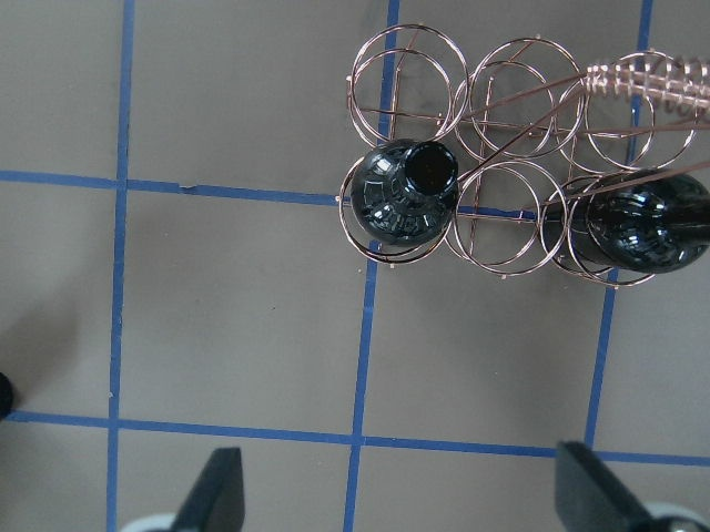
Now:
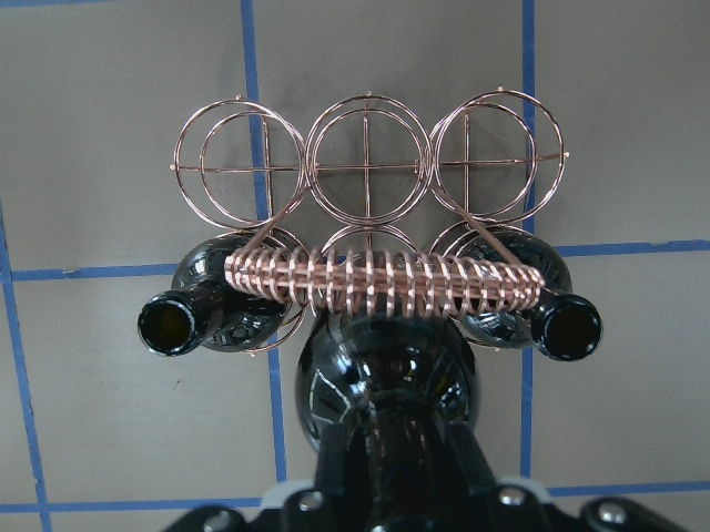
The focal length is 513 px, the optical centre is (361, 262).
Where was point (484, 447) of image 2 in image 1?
[556, 405]
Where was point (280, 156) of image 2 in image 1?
[405, 103]
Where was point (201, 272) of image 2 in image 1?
[387, 167]
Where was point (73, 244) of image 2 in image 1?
[195, 161]
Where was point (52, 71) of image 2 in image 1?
out of view
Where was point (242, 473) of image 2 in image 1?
[321, 408]
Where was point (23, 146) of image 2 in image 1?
[164, 60]
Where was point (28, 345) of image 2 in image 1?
[130, 255]
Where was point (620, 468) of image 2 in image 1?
[678, 439]
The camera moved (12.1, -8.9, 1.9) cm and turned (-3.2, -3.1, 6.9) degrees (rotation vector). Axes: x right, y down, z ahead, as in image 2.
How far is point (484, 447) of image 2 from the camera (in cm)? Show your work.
In image 1: (556, 405)
Lens distortion: small
With the camera's turn undone = (556, 405) rotated by (3.2, 3.1, -6.9) degrees = (600, 351)
Parallax in x = 600 − 484 = 116 px
Pixels from centre = 600 − 361 = 239 px
Depth = (focal length × move right − pixels from centre × move ahead) ÷ parallax = (513 × 12.1 − 239 × 1.9) ÷ 116 = (6207.3 − 454.1) ÷ 116 = 5753.2 ÷ 116 = 49.6 cm
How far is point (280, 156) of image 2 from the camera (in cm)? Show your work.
In image 1: (405, 103)
Lens distortion: small
With the camera's turn undone = (405, 103) rotated by (3.2, 3.1, -6.9) degrees = (412, 64)
Parallax in x = 412 − 280 = 132 px
Pixels from centre = 412 − 361 = 51 px
Depth = (focal length × move right − pixels from centre × move ahead) ÷ parallax = (513 × 12.1 − 51 × 1.9) ÷ 132 = (6207.3 − 96.9) ÷ 132 = 6110.4 ÷ 132 = 46.3 cm
